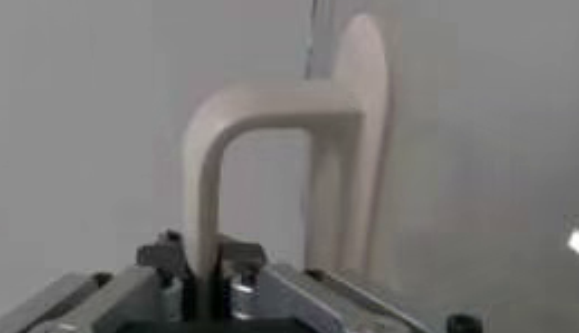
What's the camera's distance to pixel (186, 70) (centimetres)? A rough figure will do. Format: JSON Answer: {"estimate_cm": 62}
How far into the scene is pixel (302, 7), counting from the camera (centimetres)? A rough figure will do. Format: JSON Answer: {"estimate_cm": 60}
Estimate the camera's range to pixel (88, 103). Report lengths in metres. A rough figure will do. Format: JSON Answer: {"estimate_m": 0.62}
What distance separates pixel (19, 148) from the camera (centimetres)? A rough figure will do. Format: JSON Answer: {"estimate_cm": 64}
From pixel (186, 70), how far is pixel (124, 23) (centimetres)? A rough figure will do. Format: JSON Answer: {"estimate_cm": 7}
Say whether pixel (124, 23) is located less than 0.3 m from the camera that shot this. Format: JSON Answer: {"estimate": false}
